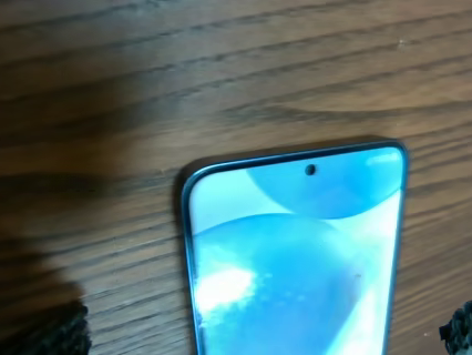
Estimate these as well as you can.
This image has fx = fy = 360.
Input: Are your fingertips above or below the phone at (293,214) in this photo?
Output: below
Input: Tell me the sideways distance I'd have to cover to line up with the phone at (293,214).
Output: 13 mm to the right
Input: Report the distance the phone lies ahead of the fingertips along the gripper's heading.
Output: approx. 29 mm
